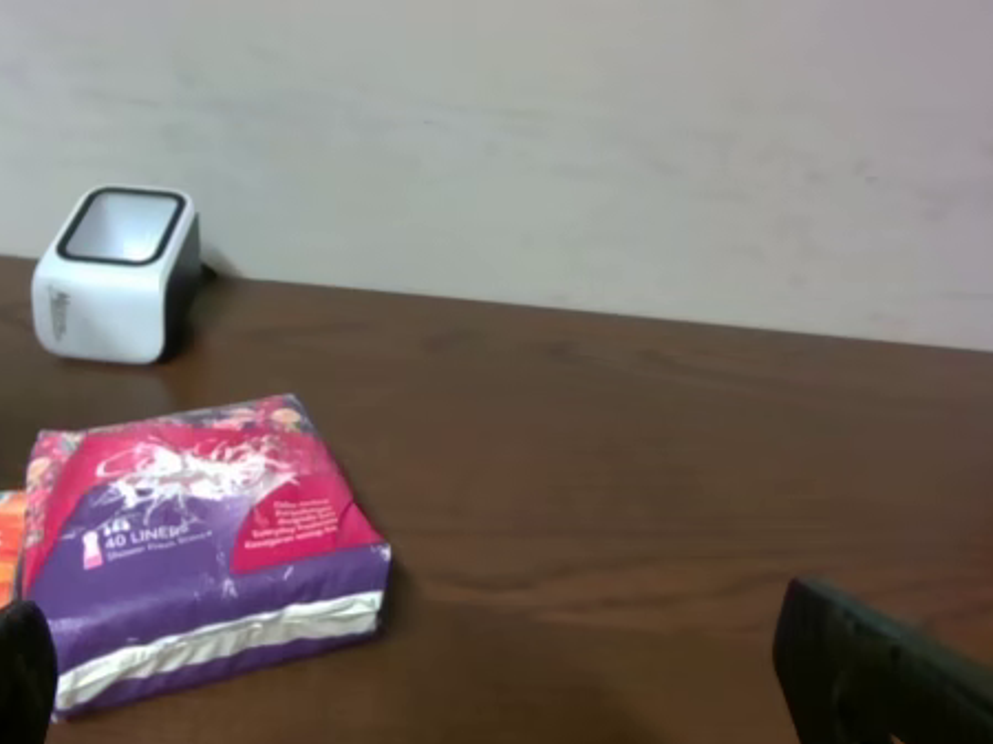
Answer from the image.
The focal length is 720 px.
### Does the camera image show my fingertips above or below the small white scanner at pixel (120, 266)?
below

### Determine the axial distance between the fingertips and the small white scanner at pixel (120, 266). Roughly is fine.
38 centimetres

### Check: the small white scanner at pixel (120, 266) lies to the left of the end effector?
yes

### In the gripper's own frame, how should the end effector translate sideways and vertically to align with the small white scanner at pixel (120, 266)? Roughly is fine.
18 centimetres left and 5 centimetres down

